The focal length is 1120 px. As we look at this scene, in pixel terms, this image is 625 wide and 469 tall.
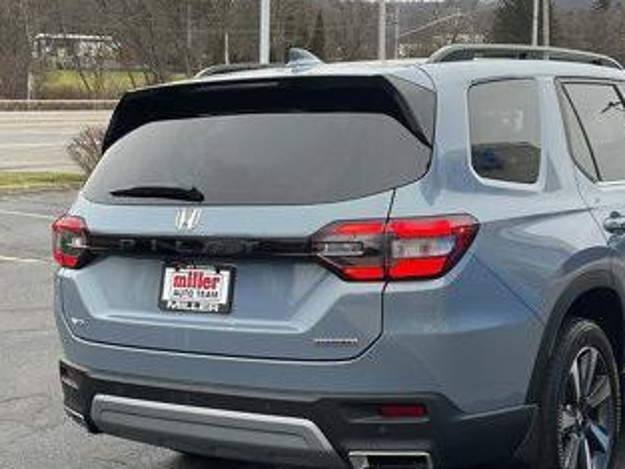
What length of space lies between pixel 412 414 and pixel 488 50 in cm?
173

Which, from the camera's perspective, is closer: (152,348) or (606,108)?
(152,348)

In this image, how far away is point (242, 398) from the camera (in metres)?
3.74

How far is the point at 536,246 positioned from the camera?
399cm

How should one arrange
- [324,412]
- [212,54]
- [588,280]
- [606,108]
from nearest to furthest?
[324,412] → [588,280] → [606,108] → [212,54]

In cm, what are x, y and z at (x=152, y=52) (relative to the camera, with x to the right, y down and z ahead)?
(-1000, -1137, 7091)

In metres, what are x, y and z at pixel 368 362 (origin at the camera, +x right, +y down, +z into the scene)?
(0.18, 0.41, 3.60)

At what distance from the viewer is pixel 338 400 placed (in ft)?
11.9

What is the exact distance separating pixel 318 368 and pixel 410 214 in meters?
0.58

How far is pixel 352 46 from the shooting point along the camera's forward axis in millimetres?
79938

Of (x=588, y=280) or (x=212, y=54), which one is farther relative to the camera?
(x=212, y=54)

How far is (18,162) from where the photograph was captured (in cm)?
2454

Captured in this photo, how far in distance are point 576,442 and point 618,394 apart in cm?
41

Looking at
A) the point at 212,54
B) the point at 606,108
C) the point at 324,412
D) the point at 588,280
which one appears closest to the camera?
the point at 324,412

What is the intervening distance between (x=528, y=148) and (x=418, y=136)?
0.65 meters

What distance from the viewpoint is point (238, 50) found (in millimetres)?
71699

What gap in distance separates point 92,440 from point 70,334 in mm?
1331

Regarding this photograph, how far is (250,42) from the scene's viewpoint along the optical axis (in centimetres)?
7082

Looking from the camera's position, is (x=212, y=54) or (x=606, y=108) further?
(x=212, y=54)

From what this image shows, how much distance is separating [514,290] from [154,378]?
1.29 m

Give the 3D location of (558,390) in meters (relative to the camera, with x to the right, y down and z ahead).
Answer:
(0.90, 0.57, 4.08)

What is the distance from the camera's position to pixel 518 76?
449cm

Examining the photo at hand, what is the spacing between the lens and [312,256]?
3639mm
